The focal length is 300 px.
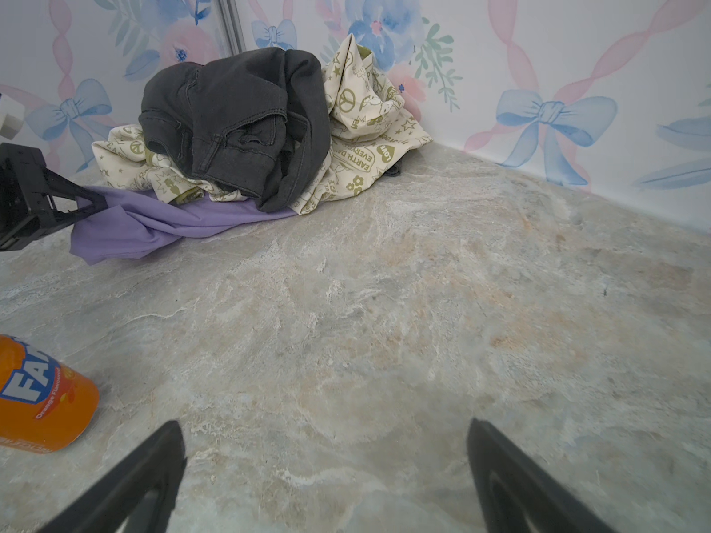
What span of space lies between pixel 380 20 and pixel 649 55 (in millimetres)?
361

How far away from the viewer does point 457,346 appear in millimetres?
323

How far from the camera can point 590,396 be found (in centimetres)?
29.7

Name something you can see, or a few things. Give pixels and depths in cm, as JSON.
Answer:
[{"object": "lilac-purple cloth", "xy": [181, 221], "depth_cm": 38.5}, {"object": "orange soda can", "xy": [10, 396], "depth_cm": 19.5}]

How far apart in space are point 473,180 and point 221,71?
1.360 feet

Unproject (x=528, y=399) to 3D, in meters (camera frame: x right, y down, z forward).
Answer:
(0.158, 0.116, 0.292)

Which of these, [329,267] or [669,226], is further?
[669,226]

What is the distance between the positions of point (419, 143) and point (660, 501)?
440mm

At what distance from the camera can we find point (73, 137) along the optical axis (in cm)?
52.7

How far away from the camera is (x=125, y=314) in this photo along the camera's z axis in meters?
0.338

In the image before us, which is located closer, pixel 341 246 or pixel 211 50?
pixel 341 246

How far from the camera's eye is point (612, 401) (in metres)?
0.294

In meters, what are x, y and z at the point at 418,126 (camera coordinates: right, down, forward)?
(0.105, -0.225, 0.525)

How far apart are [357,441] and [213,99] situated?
449 mm

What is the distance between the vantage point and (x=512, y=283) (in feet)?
1.216

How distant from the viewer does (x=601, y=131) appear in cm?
44.1

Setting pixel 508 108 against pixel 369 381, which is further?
pixel 508 108

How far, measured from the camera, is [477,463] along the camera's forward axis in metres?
0.093
